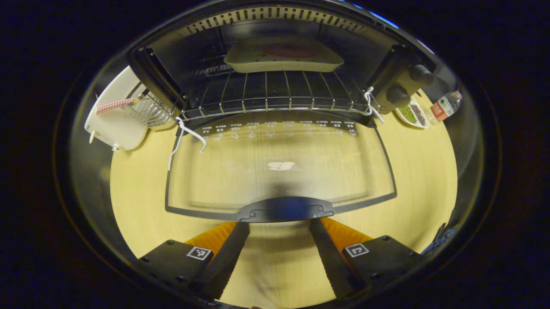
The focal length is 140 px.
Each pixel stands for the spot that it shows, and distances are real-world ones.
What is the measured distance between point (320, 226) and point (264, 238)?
71 mm

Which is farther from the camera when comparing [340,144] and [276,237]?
[340,144]

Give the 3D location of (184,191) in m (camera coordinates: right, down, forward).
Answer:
(-0.124, 0.053, 0.154)

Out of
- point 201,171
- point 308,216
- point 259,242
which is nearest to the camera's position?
point 308,216

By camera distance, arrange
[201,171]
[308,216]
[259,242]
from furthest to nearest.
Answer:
[201,171] > [259,242] > [308,216]

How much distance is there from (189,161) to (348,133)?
0.236 m

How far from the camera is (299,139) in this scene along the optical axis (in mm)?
176

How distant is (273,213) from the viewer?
0.110 metres

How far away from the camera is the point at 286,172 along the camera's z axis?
0.533 feet

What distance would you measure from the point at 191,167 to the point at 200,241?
122 millimetres

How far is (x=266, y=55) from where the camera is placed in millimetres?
149

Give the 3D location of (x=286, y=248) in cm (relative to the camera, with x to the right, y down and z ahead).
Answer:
(1.4, 12.5, 13.1)

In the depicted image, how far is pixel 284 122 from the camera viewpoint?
0.184 metres

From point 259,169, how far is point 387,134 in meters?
0.223

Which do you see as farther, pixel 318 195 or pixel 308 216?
pixel 318 195

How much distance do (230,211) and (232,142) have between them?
0.330 feet

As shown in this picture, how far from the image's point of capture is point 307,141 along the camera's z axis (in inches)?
6.89

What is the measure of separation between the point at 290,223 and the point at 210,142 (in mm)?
159

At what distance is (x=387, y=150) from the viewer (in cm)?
16.8

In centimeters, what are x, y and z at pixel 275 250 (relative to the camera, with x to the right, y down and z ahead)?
(0.0, 12.8, 13.0)

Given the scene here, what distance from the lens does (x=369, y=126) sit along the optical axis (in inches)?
5.62

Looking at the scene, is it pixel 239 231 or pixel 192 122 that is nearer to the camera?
pixel 239 231

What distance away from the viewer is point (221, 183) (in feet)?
0.521
